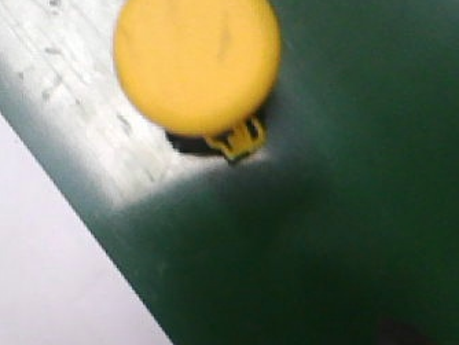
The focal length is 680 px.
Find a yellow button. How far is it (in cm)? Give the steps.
Position in the image: (198, 29)
Edge pixels: (114, 47), (279, 47)
Size in pixels = 279 - 114 = 165 px
True size: about 3.9 cm
Depth = focal length * true size / size in pixels = 680 * 3.9 / 165 = 16.1 cm
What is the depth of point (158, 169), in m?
0.225
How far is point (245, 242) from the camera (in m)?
0.223
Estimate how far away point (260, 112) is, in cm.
22.2
